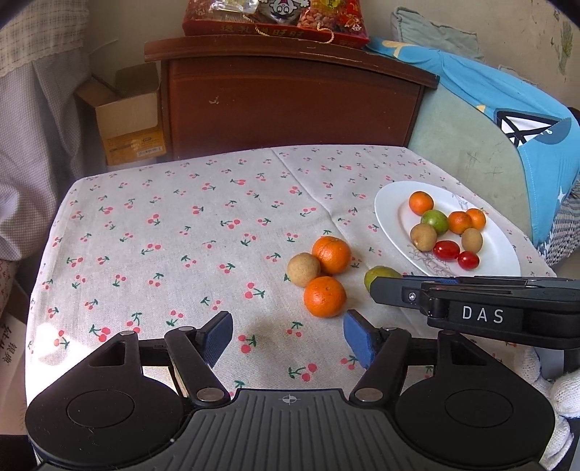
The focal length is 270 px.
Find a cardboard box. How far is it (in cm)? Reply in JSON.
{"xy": [127, 108], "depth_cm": 36.9}
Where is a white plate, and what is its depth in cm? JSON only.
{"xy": [498, 259], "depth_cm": 25.7}
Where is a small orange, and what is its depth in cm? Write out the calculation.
Location: (325, 295)
Endpoints: (303, 297), (346, 297)
Span in the image = 346 - 303 = 43 px
Actual span ≈ 3.0 cm
Distance from the camera = focal length × actual span / span in the image = 270 × 3.0 / 43 = 18.8 cm
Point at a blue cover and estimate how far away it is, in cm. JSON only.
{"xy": [492, 94], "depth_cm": 28.4}
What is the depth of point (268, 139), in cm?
38.8
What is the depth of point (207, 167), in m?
0.316
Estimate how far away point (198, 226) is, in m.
0.242
